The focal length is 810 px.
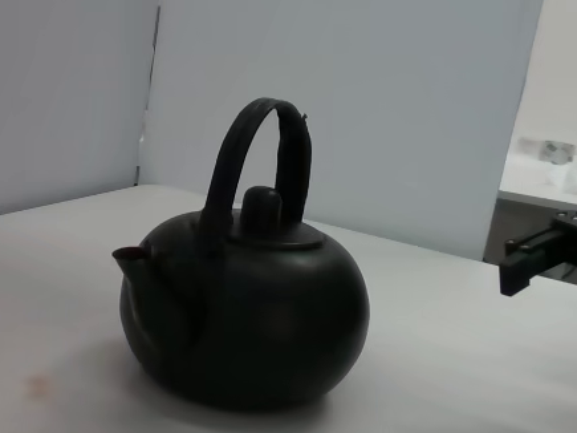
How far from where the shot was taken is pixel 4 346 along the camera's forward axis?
1.459 feet

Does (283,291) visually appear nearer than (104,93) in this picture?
Yes

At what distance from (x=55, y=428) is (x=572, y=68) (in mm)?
1985

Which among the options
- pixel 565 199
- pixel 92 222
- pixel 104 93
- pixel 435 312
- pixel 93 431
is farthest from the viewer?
pixel 565 199

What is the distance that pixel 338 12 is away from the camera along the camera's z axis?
32.26 inches

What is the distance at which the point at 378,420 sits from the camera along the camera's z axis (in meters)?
0.432

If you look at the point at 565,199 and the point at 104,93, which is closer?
the point at 104,93

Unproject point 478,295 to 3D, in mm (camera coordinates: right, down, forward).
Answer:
(159, 66, 694)

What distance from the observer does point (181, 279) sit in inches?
15.06

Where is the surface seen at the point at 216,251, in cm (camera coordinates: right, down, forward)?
(-3.5, 1.7, 39.0)

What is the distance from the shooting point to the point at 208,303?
15.02 inches

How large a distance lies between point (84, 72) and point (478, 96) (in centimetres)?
38.3

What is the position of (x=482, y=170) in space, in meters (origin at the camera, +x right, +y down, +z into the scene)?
(0.189, -0.045, 0.809)

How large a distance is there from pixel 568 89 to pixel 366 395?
72.48 inches

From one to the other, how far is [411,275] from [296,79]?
0.253 meters

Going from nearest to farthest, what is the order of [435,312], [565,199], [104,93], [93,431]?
[93,431] < [435,312] < [104,93] < [565,199]

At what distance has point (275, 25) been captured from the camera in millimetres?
844

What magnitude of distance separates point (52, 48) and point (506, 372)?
18.62 inches

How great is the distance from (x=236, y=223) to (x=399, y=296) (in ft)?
0.881

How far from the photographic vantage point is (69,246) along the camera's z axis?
645mm

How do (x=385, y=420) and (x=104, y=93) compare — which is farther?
(x=104, y=93)

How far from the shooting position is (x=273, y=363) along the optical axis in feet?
1.277

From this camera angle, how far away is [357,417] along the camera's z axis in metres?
0.431
